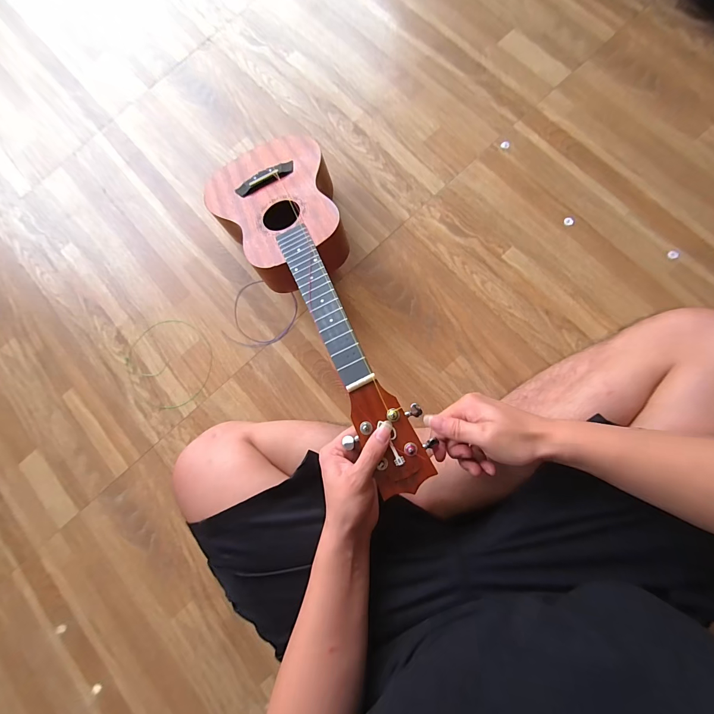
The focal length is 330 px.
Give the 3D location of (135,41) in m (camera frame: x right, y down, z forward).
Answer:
(-0.469, -0.670, 0.704)

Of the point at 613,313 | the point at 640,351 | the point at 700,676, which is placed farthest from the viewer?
the point at 613,313

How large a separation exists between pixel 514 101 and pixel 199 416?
0.813 meters

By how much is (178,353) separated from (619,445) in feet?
2.104

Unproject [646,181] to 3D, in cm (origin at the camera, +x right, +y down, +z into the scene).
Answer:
(49.7, -30.1, 56.9)

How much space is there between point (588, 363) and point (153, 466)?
677 mm

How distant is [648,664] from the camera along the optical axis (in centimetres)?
22.4

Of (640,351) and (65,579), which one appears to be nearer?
(640,351)

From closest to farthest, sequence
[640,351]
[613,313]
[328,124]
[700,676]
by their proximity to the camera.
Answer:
[700,676], [640,351], [613,313], [328,124]

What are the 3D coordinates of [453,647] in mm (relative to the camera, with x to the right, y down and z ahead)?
(83, 248, 284)

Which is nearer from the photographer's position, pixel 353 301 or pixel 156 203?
pixel 353 301

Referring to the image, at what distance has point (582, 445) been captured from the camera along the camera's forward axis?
0.298 metres

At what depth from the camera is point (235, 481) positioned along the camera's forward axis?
1.314 feet

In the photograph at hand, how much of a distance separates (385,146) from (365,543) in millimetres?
659

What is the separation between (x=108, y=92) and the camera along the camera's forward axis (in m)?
0.698

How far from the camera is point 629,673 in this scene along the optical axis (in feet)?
0.736

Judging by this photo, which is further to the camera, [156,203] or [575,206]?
[156,203]

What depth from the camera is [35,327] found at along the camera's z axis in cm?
63.5

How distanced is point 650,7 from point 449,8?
36.7 centimetres

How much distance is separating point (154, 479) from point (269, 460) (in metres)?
0.291

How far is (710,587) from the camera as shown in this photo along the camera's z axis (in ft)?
1.001

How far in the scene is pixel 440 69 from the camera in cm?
63.9

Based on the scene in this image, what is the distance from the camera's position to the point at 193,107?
672 mm
